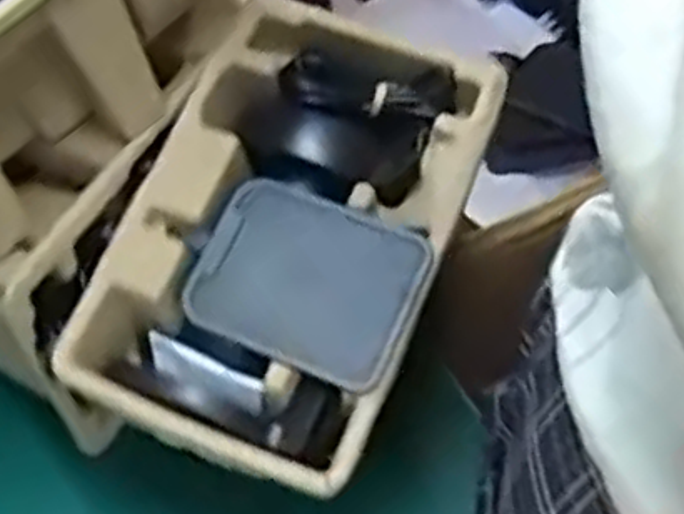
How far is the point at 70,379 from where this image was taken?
0.47 m

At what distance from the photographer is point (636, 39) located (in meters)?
0.25

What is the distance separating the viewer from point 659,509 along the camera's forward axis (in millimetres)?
318

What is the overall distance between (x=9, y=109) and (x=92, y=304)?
0.12 metres

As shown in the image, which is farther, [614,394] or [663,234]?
[614,394]

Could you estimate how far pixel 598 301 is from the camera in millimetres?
365

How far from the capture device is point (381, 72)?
21.35 inches

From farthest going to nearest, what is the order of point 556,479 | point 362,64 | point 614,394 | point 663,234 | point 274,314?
point 362,64, point 274,314, point 556,479, point 614,394, point 663,234

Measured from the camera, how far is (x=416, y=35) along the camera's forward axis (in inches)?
39.29

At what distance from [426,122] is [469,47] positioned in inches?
18.98

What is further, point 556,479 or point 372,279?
point 372,279

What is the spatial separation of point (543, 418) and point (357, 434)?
0.301ft

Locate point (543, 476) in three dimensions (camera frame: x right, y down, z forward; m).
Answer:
(0.072, 0.078, 0.386)

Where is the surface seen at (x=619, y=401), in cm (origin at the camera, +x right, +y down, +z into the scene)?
(8.8, 4.5, 34.1)

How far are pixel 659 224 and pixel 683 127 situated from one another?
2.3 centimetres

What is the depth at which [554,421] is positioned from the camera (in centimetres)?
39.0

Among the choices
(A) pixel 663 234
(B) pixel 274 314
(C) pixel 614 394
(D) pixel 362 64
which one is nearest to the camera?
(A) pixel 663 234

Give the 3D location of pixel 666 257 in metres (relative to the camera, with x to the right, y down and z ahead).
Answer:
(0.070, 0.000, 0.231)

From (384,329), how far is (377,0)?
0.61 m

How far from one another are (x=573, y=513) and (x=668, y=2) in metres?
0.19

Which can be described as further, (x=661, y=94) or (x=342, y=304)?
(x=342, y=304)

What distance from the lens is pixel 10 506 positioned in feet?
2.06

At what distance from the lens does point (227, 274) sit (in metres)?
0.49
